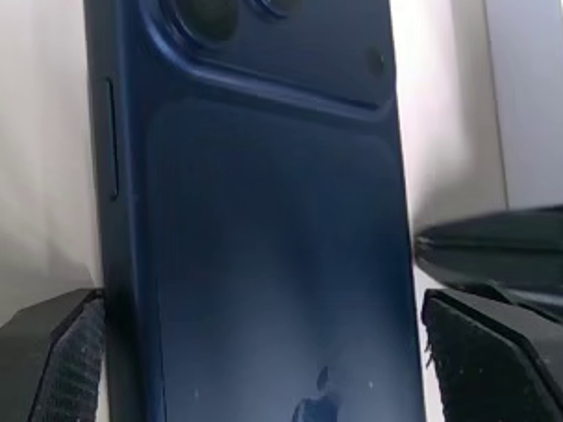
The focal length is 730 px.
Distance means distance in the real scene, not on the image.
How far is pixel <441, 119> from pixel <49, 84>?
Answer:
About 0.119 m.
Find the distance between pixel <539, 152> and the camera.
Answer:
About 0.215 m.
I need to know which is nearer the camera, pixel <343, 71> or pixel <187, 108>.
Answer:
Pixel <187, 108>.
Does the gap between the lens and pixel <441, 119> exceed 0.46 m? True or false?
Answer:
False.
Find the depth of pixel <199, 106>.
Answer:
About 0.111 m.
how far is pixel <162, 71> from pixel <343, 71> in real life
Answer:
About 0.047 m.
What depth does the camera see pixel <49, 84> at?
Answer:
About 0.100 m.
